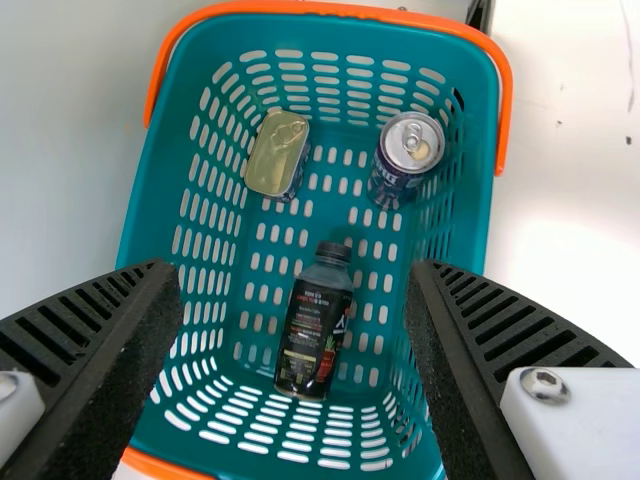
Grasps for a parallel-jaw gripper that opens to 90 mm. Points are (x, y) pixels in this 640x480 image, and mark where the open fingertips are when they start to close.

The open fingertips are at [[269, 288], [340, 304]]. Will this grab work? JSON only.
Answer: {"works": false, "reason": "finger_hits_object"}

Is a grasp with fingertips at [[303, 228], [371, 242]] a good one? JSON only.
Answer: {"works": false, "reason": "slips"}

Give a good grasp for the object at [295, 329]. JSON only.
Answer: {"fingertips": [[281, 307], [357, 327]]}

